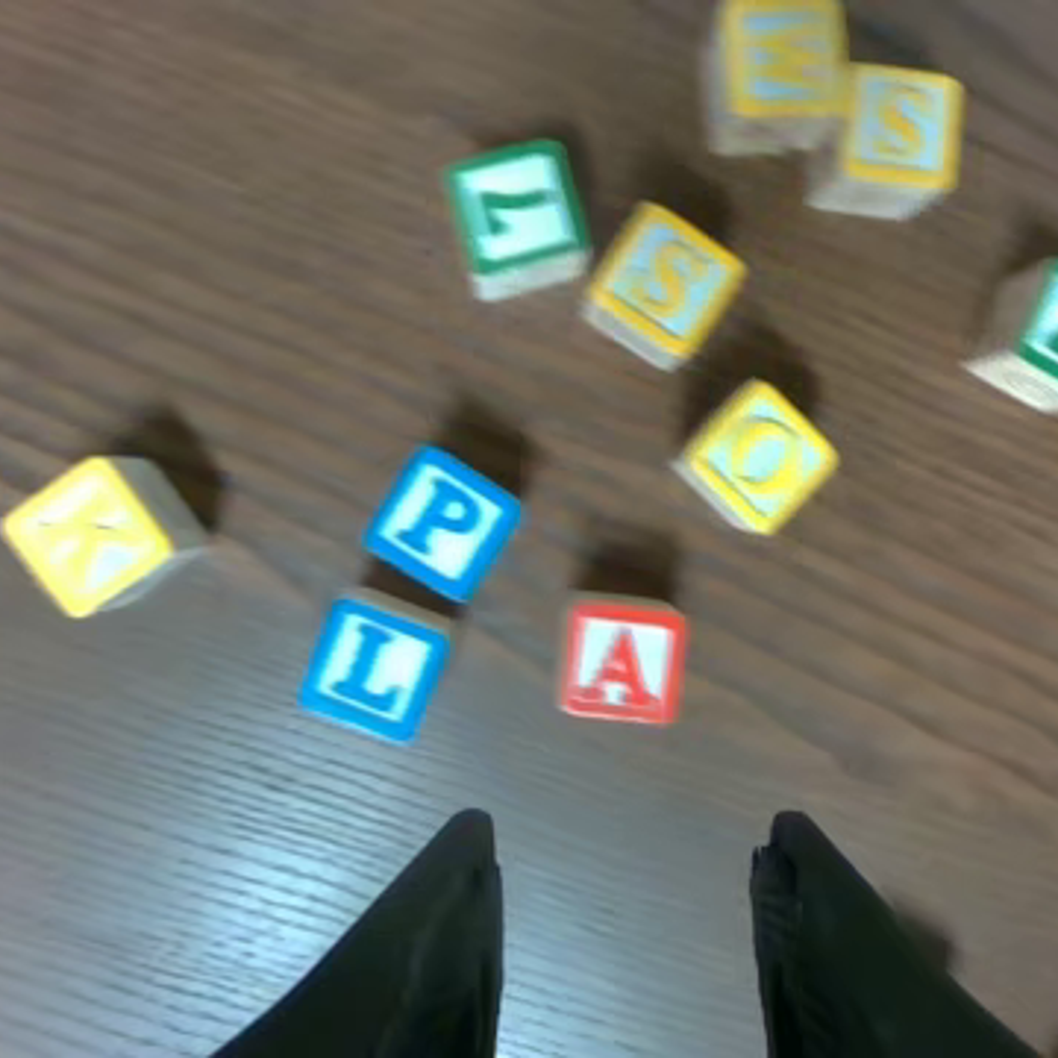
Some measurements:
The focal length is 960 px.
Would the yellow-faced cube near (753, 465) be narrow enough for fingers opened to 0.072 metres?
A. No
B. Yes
B
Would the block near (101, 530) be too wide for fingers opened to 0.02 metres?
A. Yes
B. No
A
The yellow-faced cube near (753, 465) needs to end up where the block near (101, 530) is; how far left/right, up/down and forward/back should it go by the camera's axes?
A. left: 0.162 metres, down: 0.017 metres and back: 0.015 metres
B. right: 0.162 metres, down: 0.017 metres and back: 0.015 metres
A
